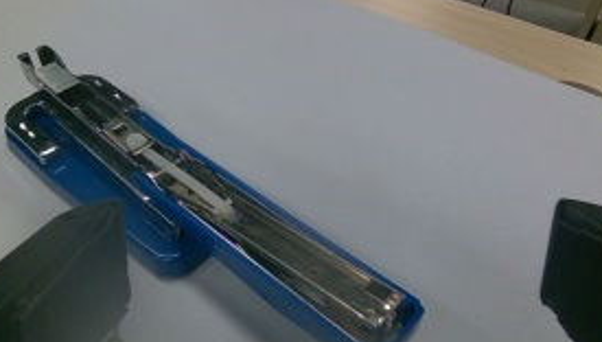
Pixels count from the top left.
**Is pixel (1, 220) farther from the camera than pixel (239, 71)?**
No.

**Is pixel (241, 183) set back farther from the camera than pixel (265, 176)?**
No.

**Quick one: depth of pixel (318, 336)?**
Its depth is about 14 cm.

**Depth-wise, pixel (366, 47) or pixel (467, 268): which comes first?**
Pixel (467, 268) is closest.

